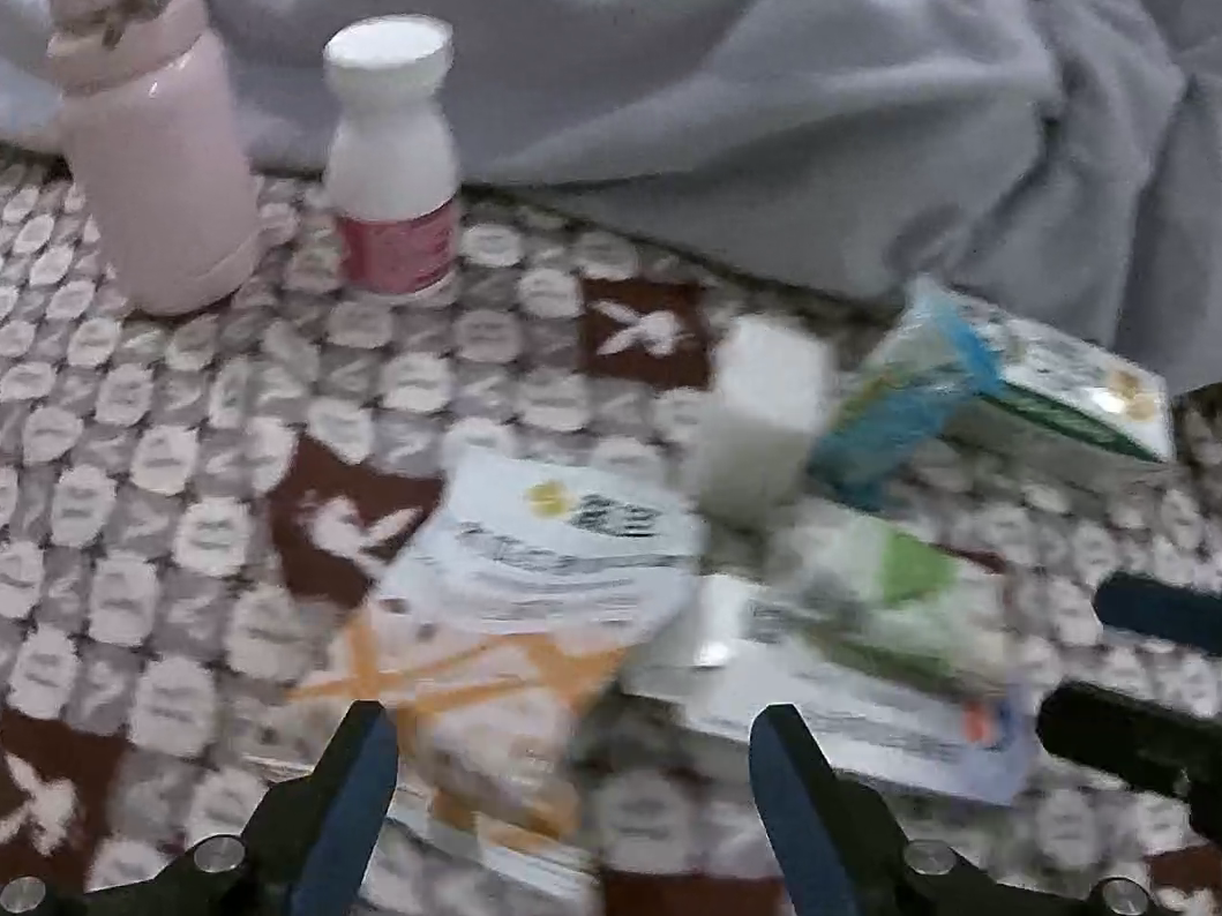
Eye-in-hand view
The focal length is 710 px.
If a crop mistakenly cut the green-and-white packet at (x=883, y=603) out of the photo, which half was kept, right or left?
Left
For a person standing where the camera is and facing the same way, which hand, left or right, is nearer to the white pill bottle at (x=398, y=154)?
Left
Which way would a fan aimed from the pink flask at the orange-and-white packet at (x=514, y=638) push the air, right or left as seen by the camera?
Right
Suppose the image were accidentally flipped top-to-bottom. On which side of centre would the green-striped white box at (x=1067, y=396) then be, right or left?
Right
A crop window is centered on the orange-and-white packet at (x=514, y=638). To re-center it on the pink flask, which way should it slide, right or left?
Left
